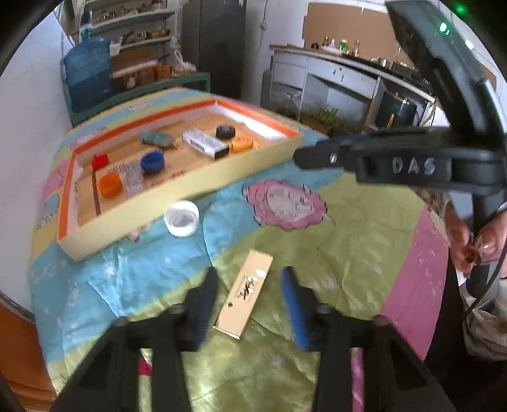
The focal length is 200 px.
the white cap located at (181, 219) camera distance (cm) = 16.1
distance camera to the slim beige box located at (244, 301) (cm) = 11.1
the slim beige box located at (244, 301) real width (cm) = 1.8
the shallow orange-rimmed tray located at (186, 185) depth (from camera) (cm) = 16.5
